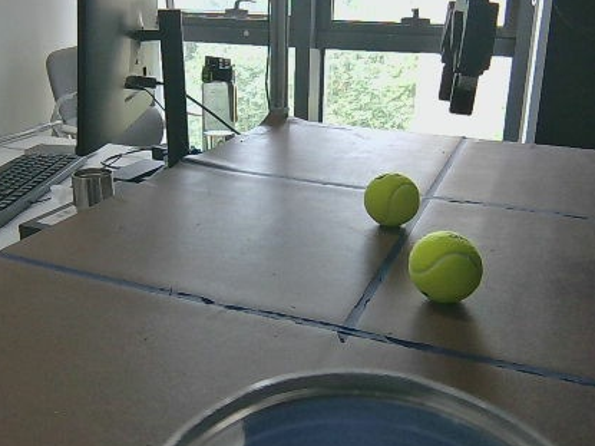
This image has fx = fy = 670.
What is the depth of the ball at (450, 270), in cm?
60.6
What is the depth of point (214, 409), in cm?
47.4
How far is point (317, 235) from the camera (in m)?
0.79
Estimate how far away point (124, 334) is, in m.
0.57
